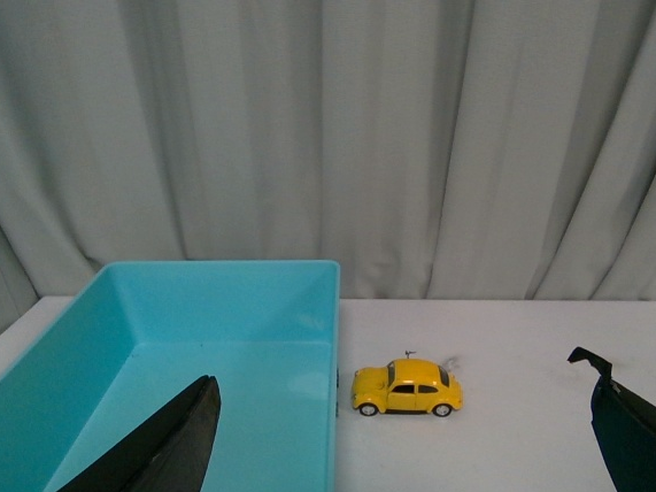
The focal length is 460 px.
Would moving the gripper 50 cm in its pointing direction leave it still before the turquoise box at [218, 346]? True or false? False.
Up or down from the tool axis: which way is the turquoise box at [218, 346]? Down.
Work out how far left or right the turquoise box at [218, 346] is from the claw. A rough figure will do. 6 in to the left.
